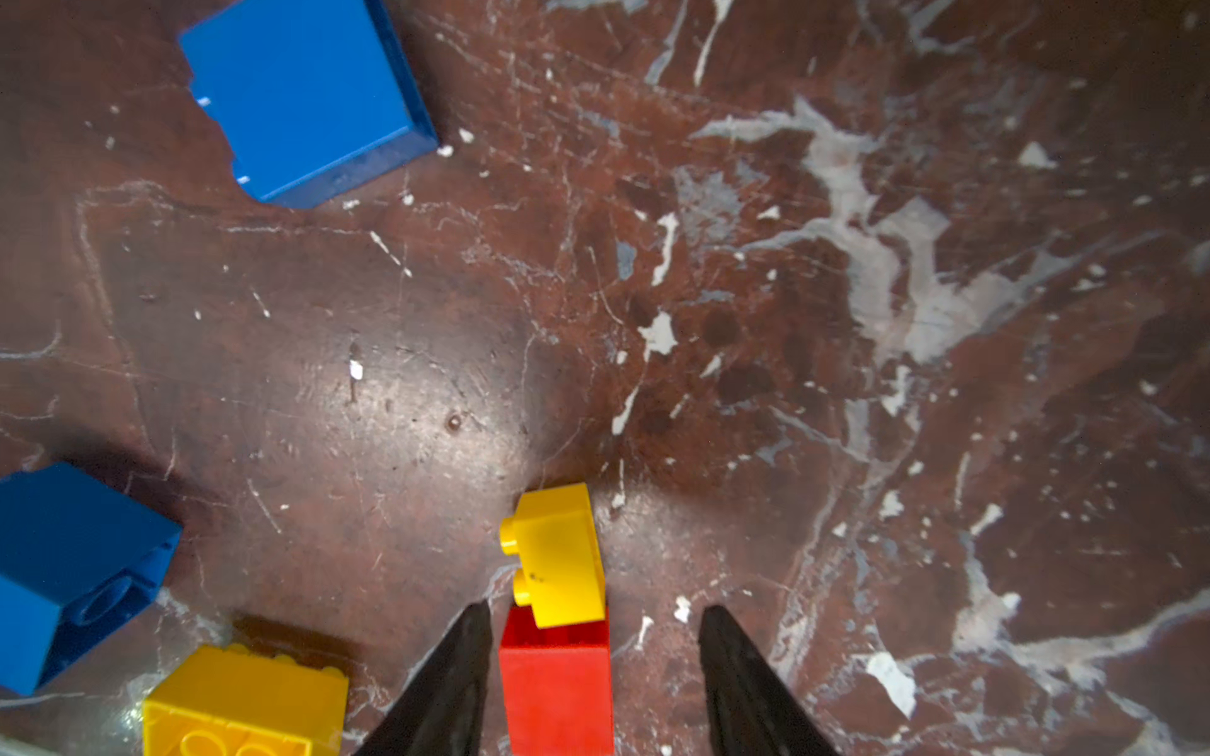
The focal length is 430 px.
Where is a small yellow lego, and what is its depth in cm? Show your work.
Pixel: (548, 533)
Edge pixels: (521, 564), (599, 549)
Apparent span = √((599 − 521)² + (564 − 549)²) = 79 px
Actual span ≈ 2.1 cm
Distance from the camera = focal length × actual span ÷ apparent span = 430 × 2.1 ÷ 79 = 11.4 cm
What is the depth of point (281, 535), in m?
0.132
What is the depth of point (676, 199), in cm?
10.5
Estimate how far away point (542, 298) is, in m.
0.111
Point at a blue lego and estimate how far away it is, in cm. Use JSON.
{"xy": [86, 544], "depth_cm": 11.4}
